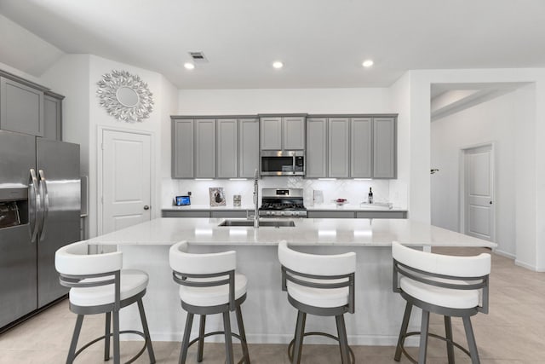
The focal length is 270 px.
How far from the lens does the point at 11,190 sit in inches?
93.4

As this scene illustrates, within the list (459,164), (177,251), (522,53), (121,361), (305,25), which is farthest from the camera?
(459,164)

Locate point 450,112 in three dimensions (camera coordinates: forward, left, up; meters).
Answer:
(5.88, -3.93, 1.54)

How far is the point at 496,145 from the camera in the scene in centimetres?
493

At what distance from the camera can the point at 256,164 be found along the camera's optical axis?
15.0 feet

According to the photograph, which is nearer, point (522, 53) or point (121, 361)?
point (121, 361)

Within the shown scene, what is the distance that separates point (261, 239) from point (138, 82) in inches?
132

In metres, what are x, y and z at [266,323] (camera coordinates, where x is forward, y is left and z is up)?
(2.18, 0.05, -1.16)

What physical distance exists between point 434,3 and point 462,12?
38cm

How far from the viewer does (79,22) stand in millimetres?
2826

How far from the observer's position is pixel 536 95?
3.93m

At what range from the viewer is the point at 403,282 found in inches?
69.2

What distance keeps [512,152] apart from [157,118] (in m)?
5.95

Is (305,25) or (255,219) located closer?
(255,219)

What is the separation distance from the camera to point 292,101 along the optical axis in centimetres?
482

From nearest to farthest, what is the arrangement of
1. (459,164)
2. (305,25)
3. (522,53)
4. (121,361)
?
1. (121,361)
2. (305,25)
3. (522,53)
4. (459,164)

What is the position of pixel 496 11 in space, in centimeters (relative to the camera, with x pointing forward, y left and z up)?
(264, -222, 169)

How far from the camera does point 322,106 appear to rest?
4.80m

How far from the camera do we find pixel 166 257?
2160mm

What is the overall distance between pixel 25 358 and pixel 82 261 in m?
1.26

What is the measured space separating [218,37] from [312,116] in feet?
6.51

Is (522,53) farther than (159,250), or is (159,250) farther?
(522,53)

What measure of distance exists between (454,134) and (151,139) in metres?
6.29
